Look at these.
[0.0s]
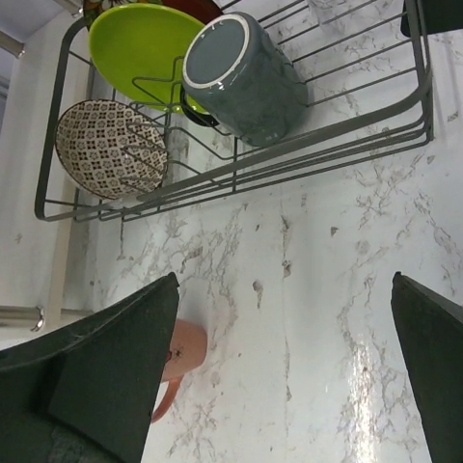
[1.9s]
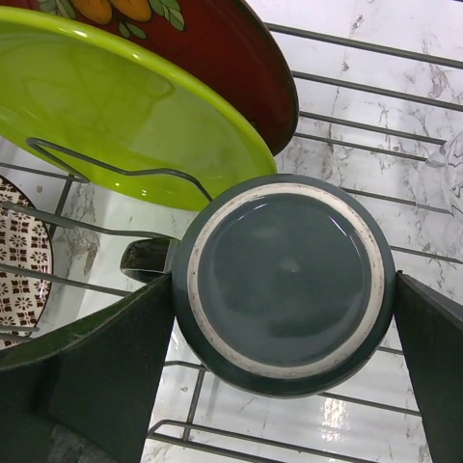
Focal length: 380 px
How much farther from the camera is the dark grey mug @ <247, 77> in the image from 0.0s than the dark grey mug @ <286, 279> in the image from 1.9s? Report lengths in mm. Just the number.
171
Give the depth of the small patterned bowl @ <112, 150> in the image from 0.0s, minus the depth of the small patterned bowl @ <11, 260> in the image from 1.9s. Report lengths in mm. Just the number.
240
